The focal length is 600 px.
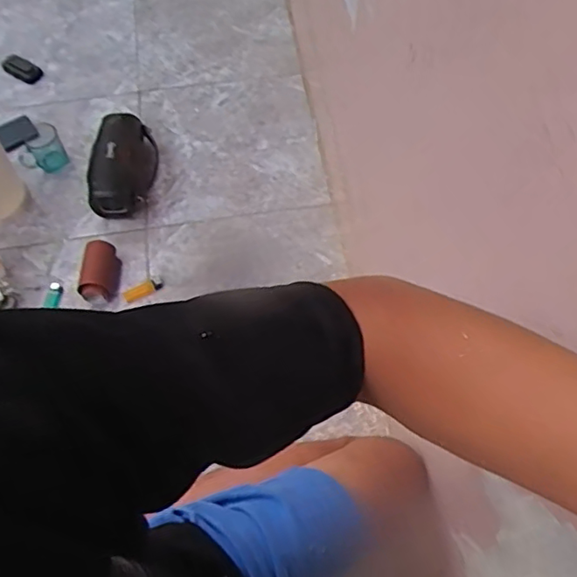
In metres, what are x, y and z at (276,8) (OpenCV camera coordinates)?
(-0.030, -0.712, 1.525)

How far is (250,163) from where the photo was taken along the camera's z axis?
1317mm

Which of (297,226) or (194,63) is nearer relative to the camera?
(297,226)

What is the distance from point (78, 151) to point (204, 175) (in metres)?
0.288

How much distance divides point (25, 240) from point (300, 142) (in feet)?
2.075

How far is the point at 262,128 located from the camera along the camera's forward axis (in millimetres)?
1392

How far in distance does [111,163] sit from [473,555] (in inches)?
37.50

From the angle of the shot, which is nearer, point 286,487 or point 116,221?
point 286,487

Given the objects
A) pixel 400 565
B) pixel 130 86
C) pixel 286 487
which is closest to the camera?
pixel 286 487

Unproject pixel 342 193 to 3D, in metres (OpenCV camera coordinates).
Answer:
(0.114, -0.201, 1.274)

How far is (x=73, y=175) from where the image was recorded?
129.8 cm

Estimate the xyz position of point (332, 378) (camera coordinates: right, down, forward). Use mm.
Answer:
(23, 48, 317)

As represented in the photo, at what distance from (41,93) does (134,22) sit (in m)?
0.300

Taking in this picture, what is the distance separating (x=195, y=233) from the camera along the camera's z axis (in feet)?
4.131

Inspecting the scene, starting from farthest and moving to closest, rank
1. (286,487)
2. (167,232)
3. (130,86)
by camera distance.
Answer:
(130,86) → (167,232) → (286,487)

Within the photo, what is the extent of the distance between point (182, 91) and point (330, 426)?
84.9 cm

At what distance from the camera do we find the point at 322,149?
1371 millimetres

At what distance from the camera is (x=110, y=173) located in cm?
119.5

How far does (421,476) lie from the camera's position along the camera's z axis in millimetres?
886

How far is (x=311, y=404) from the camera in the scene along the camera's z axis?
31.6cm

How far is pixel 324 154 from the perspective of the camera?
4.462ft

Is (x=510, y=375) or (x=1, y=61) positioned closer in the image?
(x=510, y=375)

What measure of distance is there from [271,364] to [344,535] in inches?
17.16
